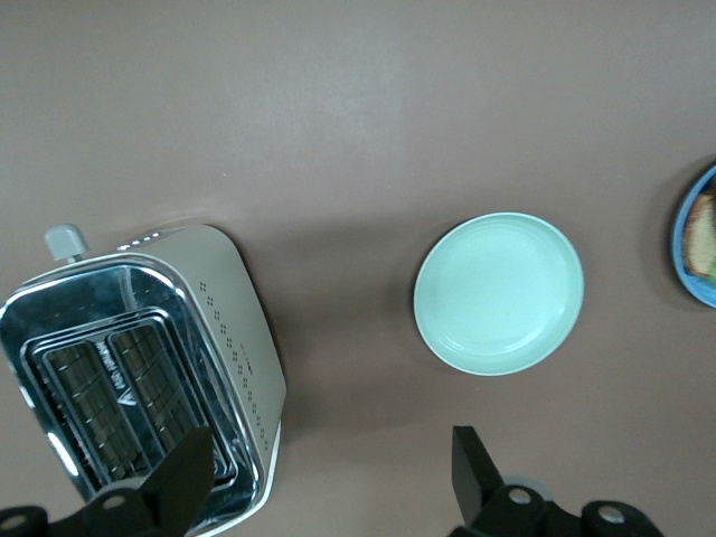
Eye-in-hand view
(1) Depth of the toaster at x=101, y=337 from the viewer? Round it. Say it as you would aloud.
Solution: Thirty-two centimetres
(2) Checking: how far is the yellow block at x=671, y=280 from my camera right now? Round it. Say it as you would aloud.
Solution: Not in the image
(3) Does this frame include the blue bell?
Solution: No
